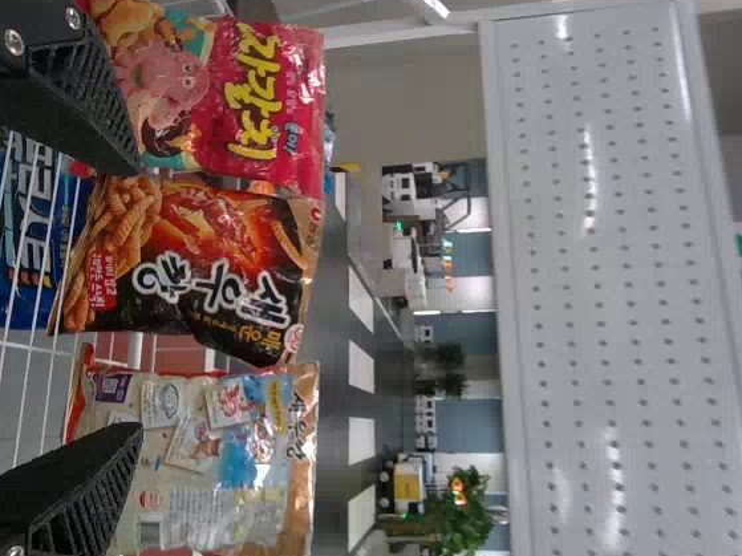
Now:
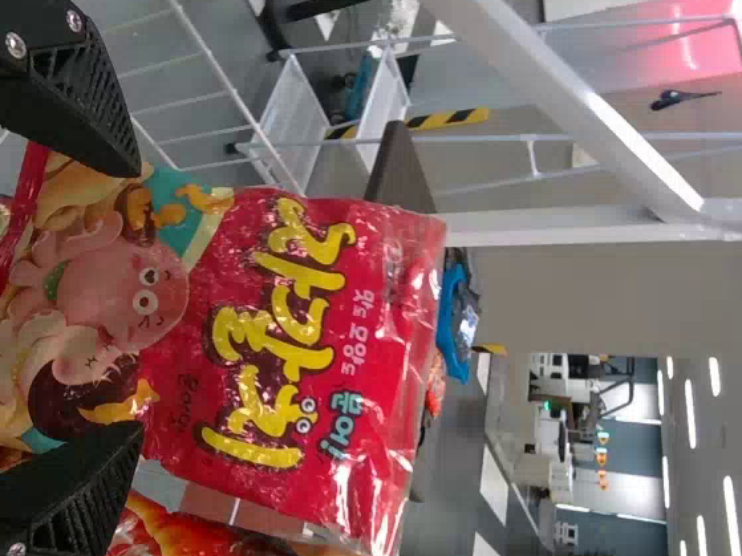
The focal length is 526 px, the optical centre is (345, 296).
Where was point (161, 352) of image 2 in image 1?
[201, 108]
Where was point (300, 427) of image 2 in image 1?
[273, 139]
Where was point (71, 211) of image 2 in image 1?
[130, 35]
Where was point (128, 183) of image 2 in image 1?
[156, 17]
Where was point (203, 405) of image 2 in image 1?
[227, 133]
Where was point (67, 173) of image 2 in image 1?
[116, 12]
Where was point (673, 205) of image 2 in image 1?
[433, 14]
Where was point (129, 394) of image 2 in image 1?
[187, 131]
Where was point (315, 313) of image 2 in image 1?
[269, 84]
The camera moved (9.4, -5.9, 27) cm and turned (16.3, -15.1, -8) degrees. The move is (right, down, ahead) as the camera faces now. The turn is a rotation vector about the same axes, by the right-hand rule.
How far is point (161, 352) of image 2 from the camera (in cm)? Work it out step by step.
Match in image 1: (201, 108)
Lens distortion: small
Without the rotation = (201, 108) rotated by (-16.3, 15.1, 8) degrees = (363, 261)
Disparity in x = 363 - 161 = 202 px
Pixels from centre = 363 - 345 = 18 px
Depth = (focal length * move right - pixels from centre * move ahead) / disparity = (526 * 9.4 - 18 * 27) / 202 = (4944.4 - 486) / 202 = 4458.4 / 202 = 22.1 cm
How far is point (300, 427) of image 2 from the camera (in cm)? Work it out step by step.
Match in image 1: (273, 139)
Lens distortion: small
Without the rotation = (273, 139) rotated by (-16.3, 15.1, 8) degrees = (424, 295)
Disparity in y = 295 - 427 = -132 px
Pixels from centre = 295 - 296 = -1 px
Depth = (focal length * move down - pixels from centre * move ahead) / disparity = (526 * (-5.9) - (-1) * 27) / (-132) = (-3103.4 - (-27)) / (-132) = -3076.4 / (-132) = 23.3 cm
